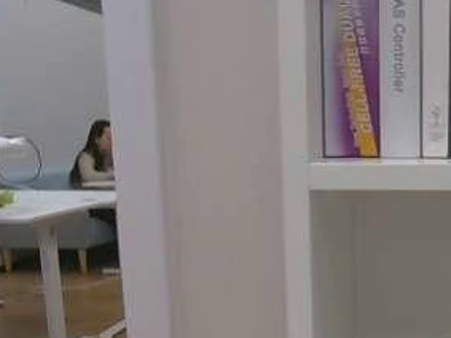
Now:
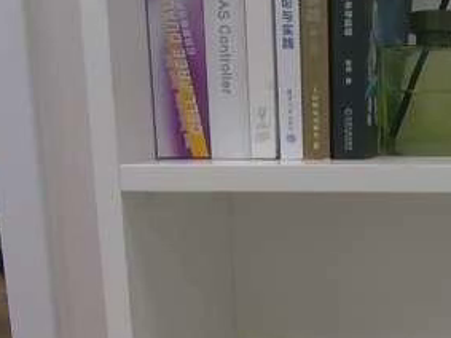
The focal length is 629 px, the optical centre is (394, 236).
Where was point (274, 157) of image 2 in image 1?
[446, 156]
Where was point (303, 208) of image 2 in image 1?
[426, 207]
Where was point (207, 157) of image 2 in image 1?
[376, 156]
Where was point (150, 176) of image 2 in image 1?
[339, 174]
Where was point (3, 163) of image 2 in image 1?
[126, 162]
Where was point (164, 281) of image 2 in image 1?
[325, 279]
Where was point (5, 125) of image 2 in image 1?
[128, 123]
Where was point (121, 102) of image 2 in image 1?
[309, 100]
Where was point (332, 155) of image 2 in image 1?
out of view
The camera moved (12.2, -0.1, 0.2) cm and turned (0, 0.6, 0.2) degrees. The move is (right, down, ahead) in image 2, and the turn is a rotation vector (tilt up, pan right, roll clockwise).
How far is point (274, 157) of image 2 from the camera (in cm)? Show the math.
Match in image 1: (446, 156)
Lens distortion: small
Corrected for the turn = (446, 156) rotated by (0, -0.6, -0.2) degrees = (439, 156)
Shift in x = 439 − 274 = 165 px
Pixels from centre = 439 − 394 = 45 px
Depth = (focal length × move right − pixels from centre × move ahead) / shift = (629 × 12.2 − 45 × 0.2) / 165 = (7673.8 − 9) / 165 = 7664.8 / 165 = 46.5 cm
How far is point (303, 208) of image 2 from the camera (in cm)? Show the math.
Match in image 1: (426, 207)
Lens distortion: small
Corrected for the turn = (426, 207) rotated by (0, -0.6, -0.2) degrees = (419, 207)
Shift in x = 419 − 303 = 116 px
Pixels from centre = 419 − 394 = 25 px
Depth = (focal length × move right − pixels from centre × move ahead) / shift = (629 × 12.2 − 25 × 0.2) / 116 = (7673.8 − 5) / 116 = 7668.8 / 116 = 66.1 cm
